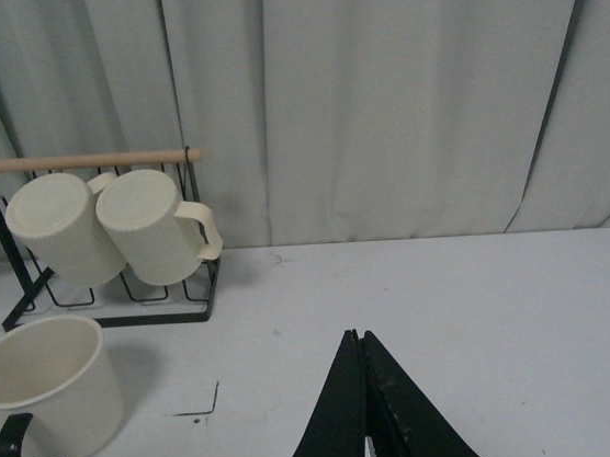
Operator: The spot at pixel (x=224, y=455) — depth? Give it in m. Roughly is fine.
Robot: It's about 0.35 m away.
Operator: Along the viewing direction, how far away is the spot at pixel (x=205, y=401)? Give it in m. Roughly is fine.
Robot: Estimated at 0.39 m.
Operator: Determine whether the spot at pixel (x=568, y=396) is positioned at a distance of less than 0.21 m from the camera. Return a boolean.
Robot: false
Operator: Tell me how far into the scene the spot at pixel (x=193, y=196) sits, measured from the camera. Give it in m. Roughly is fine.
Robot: The spot at pixel (x=193, y=196) sits about 0.46 m away.
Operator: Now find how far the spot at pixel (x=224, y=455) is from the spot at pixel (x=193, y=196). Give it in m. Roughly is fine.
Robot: approx 0.25 m
